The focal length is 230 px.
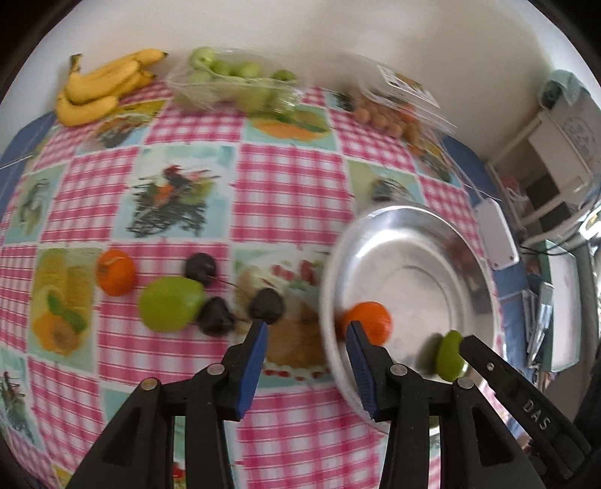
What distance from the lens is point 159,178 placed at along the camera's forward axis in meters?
0.189

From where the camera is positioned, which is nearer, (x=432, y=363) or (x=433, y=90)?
(x=432, y=363)

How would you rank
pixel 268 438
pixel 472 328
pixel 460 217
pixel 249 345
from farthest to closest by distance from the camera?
pixel 460 217
pixel 472 328
pixel 268 438
pixel 249 345

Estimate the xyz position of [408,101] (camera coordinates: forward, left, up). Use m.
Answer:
(0.236, -0.144, 0.225)

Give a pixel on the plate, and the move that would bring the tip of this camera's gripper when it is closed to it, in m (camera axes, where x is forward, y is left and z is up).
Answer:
(413, 263), offset (0.102, -0.120, 0.036)

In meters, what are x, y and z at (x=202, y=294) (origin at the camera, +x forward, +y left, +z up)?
(0.144, 0.069, -0.020)

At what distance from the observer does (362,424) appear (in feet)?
0.531

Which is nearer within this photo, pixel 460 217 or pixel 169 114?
pixel 169 114

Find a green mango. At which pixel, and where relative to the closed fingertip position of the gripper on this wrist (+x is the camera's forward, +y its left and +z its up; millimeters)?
(171,303), offset (-1, 85, 10)

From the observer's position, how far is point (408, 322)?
208 millimetres

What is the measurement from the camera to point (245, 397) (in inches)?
2.54

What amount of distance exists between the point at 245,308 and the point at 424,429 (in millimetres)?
152

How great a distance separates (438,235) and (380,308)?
5.39 inches

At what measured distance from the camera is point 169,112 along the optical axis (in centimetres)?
22.2

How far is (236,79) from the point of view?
0.641 ft

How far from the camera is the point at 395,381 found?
0.070 m

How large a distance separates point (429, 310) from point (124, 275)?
28.6cm

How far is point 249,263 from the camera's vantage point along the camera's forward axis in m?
0.187

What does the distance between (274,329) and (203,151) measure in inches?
7.73
